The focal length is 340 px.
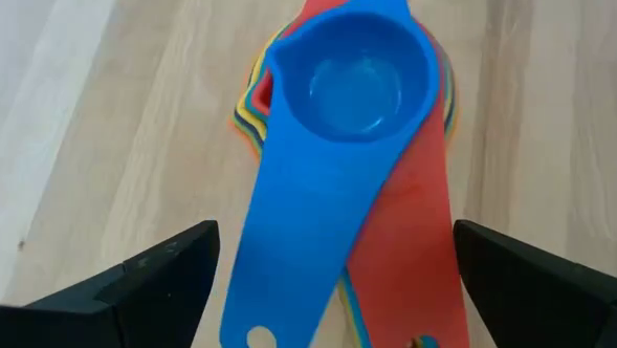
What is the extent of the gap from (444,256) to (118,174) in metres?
0.175

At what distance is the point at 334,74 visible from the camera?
12.0 cm

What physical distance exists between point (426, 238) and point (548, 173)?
0.345ft

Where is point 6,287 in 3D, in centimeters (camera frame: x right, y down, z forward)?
(-16.5, 6.2, 18.0)

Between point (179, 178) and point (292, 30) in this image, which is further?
point (179, 178)

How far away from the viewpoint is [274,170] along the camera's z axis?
0.356 feet

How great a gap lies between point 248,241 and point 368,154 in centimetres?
4.7

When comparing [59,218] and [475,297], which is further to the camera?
[59,218]

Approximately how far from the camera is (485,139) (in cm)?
17.3

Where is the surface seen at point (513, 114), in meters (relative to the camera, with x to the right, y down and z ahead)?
(0.105, -0.030, 0.175)

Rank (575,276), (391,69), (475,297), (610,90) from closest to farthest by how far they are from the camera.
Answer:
(575,276) < (475,297) < (391,69) < (610,90)

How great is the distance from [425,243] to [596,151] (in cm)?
12.8

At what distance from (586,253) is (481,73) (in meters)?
0.100

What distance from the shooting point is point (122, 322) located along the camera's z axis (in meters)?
0.060

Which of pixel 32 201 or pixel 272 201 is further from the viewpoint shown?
pixel 32 201

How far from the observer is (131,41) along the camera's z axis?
21.5 cm

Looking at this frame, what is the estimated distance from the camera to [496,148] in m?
0.171

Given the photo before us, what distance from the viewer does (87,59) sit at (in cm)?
21.5

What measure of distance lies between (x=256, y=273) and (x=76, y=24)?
22.2cm

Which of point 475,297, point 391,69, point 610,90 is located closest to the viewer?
point 475,297

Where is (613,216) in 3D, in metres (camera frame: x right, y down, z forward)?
(0.142, 0.020, 0.157)

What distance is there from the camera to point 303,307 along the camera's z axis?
0.345 ft

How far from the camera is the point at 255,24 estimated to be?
20.7cm
